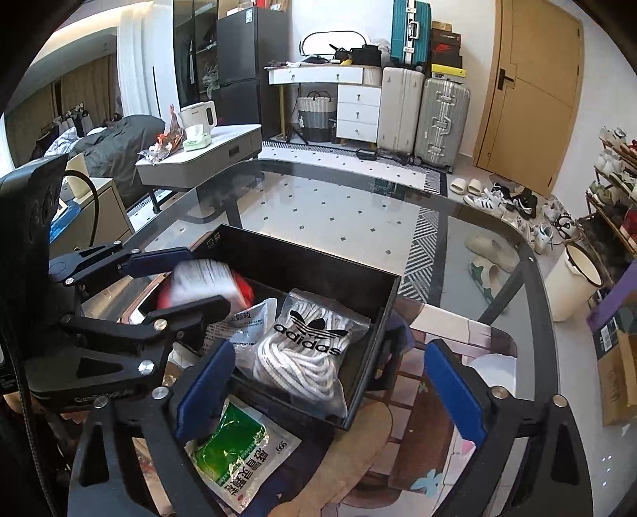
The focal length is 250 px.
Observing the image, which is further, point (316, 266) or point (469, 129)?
point (469, 129)

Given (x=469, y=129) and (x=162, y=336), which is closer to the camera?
(x=162, y=336)

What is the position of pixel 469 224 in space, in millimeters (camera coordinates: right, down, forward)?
(263, -97, 402)

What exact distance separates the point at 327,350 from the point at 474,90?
2402 mm

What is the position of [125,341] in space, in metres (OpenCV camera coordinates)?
(-0.101, 0.033, 0.086)

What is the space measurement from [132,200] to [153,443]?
6.423 feet

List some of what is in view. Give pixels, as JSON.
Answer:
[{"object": "black box", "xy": [374, 318]}]

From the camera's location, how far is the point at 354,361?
0.661 feet

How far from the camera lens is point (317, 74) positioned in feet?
4.738

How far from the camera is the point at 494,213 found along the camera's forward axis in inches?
45.46

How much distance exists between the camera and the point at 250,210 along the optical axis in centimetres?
39.1

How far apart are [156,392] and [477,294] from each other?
33.2 centimetres

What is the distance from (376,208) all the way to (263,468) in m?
0.404

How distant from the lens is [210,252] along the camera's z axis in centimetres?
21.5

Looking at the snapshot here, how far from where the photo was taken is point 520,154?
1546 millimetres

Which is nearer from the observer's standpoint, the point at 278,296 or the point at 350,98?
the point at 278,296

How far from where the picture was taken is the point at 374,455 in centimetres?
15.1

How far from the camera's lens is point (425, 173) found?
157.5 centimetres
